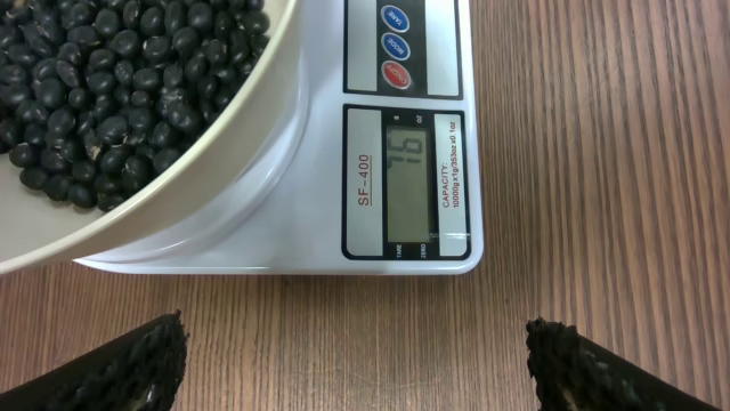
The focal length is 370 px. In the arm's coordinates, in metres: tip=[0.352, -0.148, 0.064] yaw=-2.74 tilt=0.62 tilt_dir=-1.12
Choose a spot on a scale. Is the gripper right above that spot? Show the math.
Scale: at (354, 201)
Spot straight below the gripper: (369, 306)
Error right in the image ≈ -0.006 m
Error up in the image ≈ 0.045 m
Image right, in the arm's axes = (cos(yaw), sin(yaw)) = (cos(-2.74), sin(-2.74)) = (-0.920, -0.391)
Image up, in the arm's axes = (-sin(yaw), cos(yaw)) = (0.391, -0.920)
Move = error right · image right + error up · image up = -0.006 · (-0.920, -0.391) + 0.045 · (0.391, -0.920) = (0.023, -0.039) m
New position = tip + move = (0.352, -0.148) + (0.023, -0.039) = (0.375, -0.187) m
Length of the move = √(0.023² + (-0.039)²) = 0.045 m
Lined up (within 0.02 m)? 0.045 ≥ 0.02, so no
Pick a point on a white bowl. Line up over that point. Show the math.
White bowl: at (34, 228)
Spot straight below the gripper: (369, 306)
Error right in the image ≈ -0.113 m
Error up in the image ≈ 0.030 m
Image right, in the arm's axes = (cos(yaw), sin(yaw)) = (cos(-2.74), sin(-2.74)) = (-0.920, -0.391)
Image up, in the arm's axes = (-sin(yaw), cos(yaw)) = (0.391, -0.920)
Move = error right · image right + error up · image up = -0.113 · (-0.920, -0.391) + 0.030 · (0.391, -0.920) = (0.116, 0.017) m
New position = tip + move = (0.352, -0.148) + (0.116, 0.017) = (0.468, -0.131) m
Length of the move = √(0.116² + 0.017²) = 0.117 m
Lined up to begin with (within 0.02 m)? 0.117 ≥ 0.02, so no
